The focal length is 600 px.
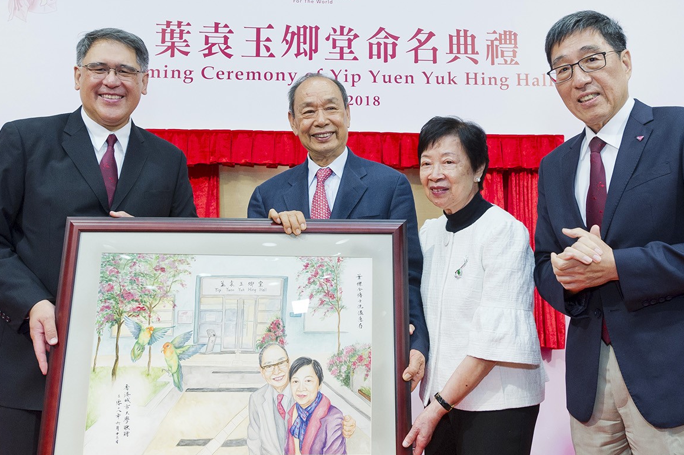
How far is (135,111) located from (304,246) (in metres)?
1.97

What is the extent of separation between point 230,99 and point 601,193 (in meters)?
2.06

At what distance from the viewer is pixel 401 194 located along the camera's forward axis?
1867mm

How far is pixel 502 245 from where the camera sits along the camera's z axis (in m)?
1.68

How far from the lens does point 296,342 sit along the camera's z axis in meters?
1.48

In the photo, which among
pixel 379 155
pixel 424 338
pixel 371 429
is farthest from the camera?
pixel 379 155

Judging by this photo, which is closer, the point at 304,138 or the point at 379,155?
the point at 304,138

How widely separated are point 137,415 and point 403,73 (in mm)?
2333

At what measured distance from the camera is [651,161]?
1575mm

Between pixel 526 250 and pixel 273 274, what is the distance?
747 mm

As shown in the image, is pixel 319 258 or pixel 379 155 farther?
pixel 379 155

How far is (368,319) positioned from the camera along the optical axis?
1.50 meters

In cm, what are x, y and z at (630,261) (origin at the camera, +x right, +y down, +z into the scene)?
(71, 8, 147)

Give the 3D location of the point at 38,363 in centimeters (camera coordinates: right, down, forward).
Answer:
(-77, 35, 153)

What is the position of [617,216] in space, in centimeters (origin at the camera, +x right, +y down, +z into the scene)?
(72, -3, 157)

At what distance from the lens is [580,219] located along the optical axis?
1675 millimetres

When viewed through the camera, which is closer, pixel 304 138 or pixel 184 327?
pixel 184 327

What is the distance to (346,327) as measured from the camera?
1.49 m

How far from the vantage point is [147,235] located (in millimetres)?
1506

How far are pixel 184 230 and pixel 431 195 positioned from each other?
0.75m

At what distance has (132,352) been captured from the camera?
1453 millimetres

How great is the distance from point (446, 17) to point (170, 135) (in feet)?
5.26

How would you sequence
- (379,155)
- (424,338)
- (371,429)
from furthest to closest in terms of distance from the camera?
(379,155) > (424,338) > (371,429)
